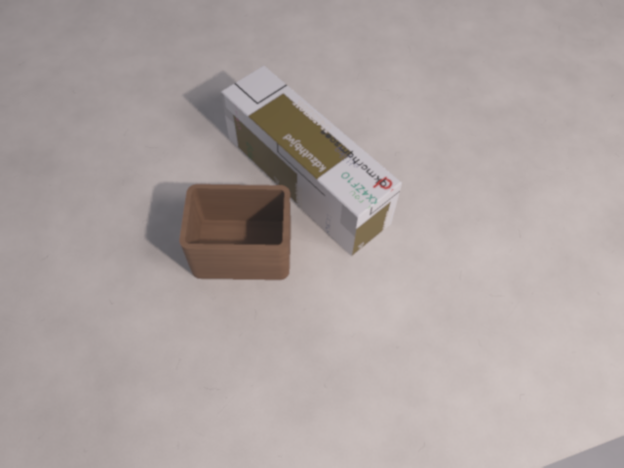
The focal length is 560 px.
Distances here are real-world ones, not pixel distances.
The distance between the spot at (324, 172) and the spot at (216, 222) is 97 mm.
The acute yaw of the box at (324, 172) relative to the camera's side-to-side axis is 48°.
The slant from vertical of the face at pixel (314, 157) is 90°.
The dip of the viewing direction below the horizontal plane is 60°.
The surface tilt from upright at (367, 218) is 0°.
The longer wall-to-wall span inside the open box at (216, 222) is 64 mm.
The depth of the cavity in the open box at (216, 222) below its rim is 43 mm.
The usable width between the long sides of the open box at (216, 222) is 44 mm.
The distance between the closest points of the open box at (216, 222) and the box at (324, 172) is 15 mm.
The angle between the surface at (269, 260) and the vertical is 0°.
